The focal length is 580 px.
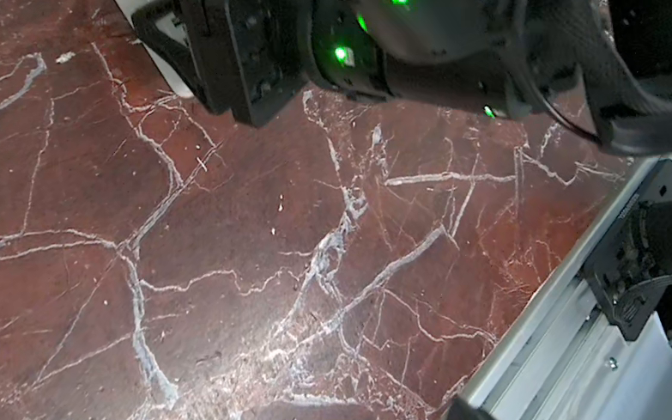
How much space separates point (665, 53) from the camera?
19.2 centimetres

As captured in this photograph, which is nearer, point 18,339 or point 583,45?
point 583,45

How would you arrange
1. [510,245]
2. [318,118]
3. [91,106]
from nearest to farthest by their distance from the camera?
[91,106]
[318,118]
[510,245]

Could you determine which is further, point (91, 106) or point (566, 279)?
point (566, 279)

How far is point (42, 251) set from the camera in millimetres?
276

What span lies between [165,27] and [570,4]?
0.658 feet

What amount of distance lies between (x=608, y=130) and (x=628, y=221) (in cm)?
43.3

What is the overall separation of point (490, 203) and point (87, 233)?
1.072ft

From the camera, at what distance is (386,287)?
1.380 feet

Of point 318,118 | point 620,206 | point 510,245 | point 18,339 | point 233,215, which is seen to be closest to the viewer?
point 18,339

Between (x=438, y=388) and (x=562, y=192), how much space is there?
223 mm

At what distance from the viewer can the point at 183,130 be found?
1.097 feet

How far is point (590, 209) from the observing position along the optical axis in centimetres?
58.9

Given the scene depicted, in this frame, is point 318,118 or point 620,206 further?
point 620,206

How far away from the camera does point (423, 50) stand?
0.18 metres

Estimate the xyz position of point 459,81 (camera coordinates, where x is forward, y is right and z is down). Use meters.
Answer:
(0.222, 0.043, -0.045)

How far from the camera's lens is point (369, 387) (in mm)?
400

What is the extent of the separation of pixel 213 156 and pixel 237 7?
126 mm

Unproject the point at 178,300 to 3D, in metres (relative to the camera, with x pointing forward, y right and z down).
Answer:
(0.321, -0.089, 0.046)

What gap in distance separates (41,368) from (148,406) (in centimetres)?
6.0

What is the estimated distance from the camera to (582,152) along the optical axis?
59.8 cm

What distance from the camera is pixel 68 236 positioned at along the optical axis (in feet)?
0.94

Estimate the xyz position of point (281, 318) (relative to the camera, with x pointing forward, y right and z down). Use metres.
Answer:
(0.364, -0.036, 0.059)
